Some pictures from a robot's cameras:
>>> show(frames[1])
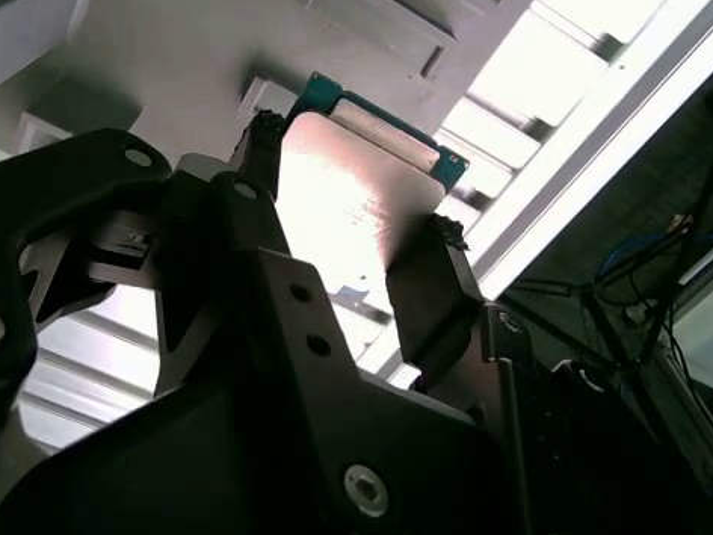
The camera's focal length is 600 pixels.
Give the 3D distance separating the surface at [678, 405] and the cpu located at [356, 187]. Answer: 112.5 centimeters or so.
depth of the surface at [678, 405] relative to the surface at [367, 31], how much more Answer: Looks like 88.2 centimeters.
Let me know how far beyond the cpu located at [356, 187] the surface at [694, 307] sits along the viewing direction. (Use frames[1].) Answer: About 110.0 centimeters.
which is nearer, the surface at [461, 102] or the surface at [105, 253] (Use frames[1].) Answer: The closer one is the surface at [105, 253].
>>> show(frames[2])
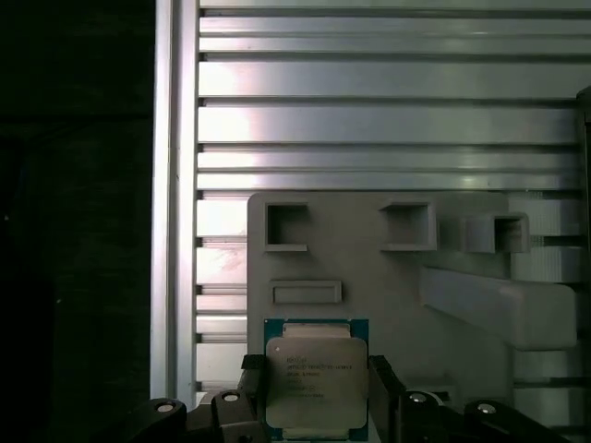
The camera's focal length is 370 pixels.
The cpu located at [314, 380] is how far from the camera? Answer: 15.1 centimeters, roughly.
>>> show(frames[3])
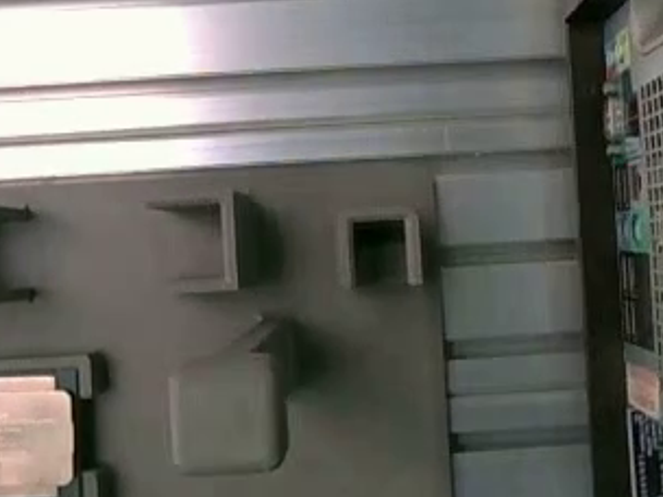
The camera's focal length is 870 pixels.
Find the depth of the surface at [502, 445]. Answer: Depth: 37.1 centimeters.
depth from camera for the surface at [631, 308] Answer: About 33.7 centimeters from the camera.
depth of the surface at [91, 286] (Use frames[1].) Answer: Somewhere near 10.1 centimeters.
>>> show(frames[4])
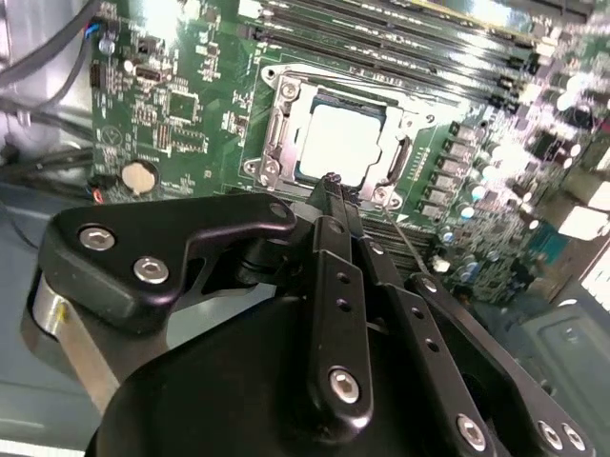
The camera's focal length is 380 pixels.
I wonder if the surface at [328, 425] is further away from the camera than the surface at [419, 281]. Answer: No
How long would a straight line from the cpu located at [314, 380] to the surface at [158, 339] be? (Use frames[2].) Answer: It's about 19.6 centimeters.
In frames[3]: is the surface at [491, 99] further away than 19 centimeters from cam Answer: Yes
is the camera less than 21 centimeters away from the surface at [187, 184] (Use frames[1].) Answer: Yes
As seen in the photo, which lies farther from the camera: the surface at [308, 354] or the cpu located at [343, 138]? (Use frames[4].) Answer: Looks like the cpu located at [343, 138].
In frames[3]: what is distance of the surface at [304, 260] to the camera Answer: 36.8 centimeters from the camera.
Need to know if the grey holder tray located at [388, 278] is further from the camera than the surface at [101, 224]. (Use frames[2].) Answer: No
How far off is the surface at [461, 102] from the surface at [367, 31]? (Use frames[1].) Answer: Roughly 5.6 centimeters in a straight line.
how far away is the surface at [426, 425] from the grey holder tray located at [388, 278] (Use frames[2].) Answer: ~20.7 centimeters
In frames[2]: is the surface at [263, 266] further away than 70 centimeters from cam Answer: No
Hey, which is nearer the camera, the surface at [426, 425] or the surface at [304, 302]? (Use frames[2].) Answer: The surface at [426, 425] is closest.
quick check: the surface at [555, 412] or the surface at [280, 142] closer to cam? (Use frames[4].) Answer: It looks like the surface at [555, 412] is nearer.
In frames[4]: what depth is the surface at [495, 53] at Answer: It's roughly 19.7 centimeters from the lens.
